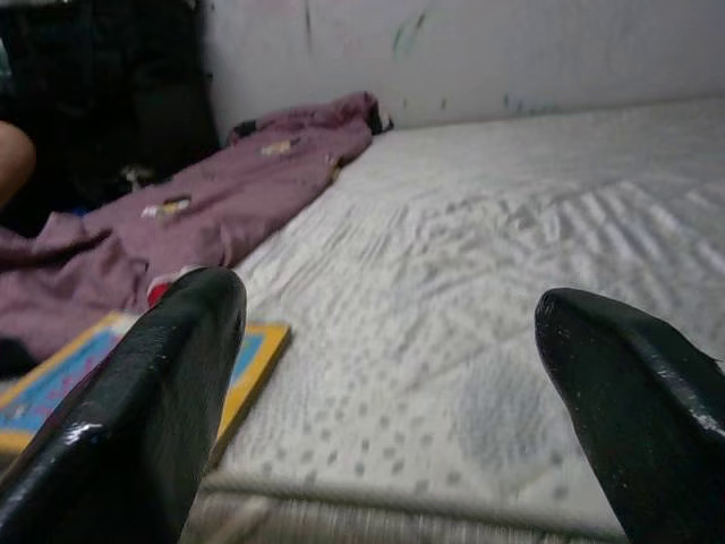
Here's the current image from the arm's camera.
**Need depth of pixel (651,257) from the camera.**
0.432 metres.

**What's the range from the camera to pixel (131,217)?**
0.789 metres.

**Tell me how far into the scene pixel (602,223) sits, measured from the camera.**
0.523 metres.

**Work out which of pixel (525,430) and pixel (153,202) is closer to the camera.**
Pixel (525,430).

**depth from camera for pixel (238,500)**
0.258 metres.

**Please tell me the depth of pixel (361,443) as seen from the camera.**
0.275 metres.

